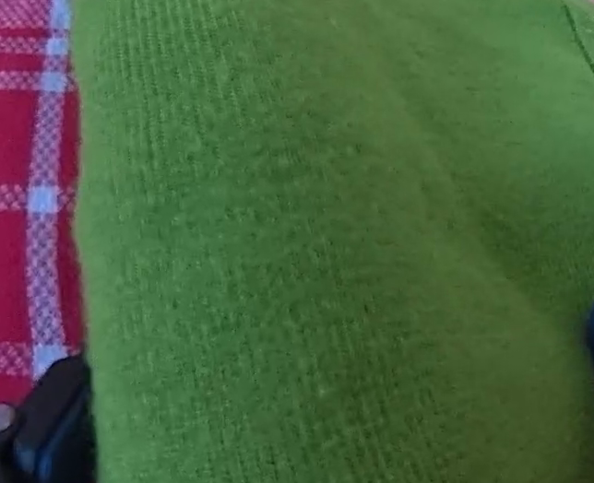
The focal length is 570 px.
Where in the image can you see the green sweater? Answer: (355,216)
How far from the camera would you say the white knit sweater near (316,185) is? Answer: Can't see any white knit sweater
The spot at pixel (37,456) is less than 3.5 cm from camera, true? Answer: No
